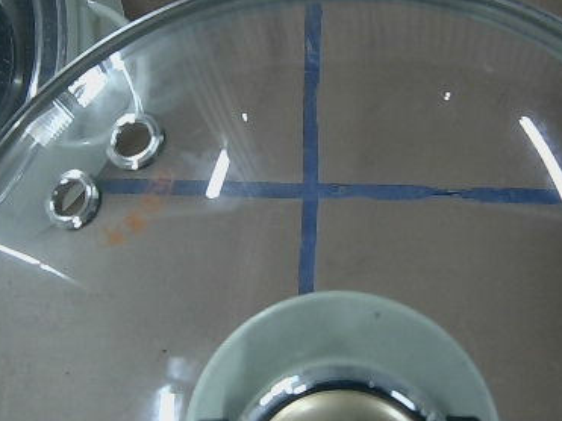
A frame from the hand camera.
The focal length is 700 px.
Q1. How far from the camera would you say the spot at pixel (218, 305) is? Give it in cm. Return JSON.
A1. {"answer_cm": 36.7}

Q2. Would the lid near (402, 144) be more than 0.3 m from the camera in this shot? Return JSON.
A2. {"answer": true}

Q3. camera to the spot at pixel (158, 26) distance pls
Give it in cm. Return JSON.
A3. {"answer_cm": 19.8}

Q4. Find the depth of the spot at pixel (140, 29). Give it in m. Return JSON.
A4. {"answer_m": 0.197}

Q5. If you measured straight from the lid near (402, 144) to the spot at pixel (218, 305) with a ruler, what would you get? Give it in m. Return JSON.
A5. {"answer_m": 0.159}

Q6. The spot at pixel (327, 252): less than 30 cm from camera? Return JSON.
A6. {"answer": false}

